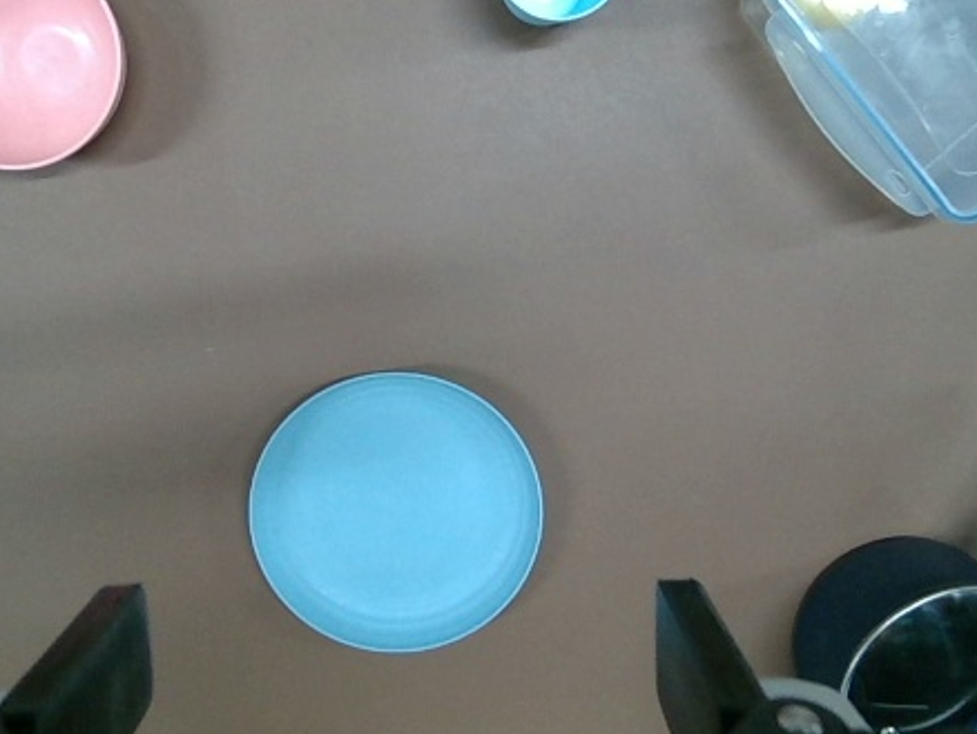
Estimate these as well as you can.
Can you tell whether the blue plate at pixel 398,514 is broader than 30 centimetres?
No
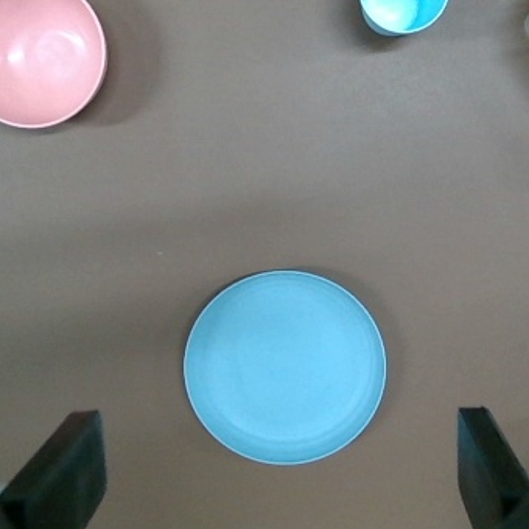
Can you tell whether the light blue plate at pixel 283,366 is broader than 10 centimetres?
Yes
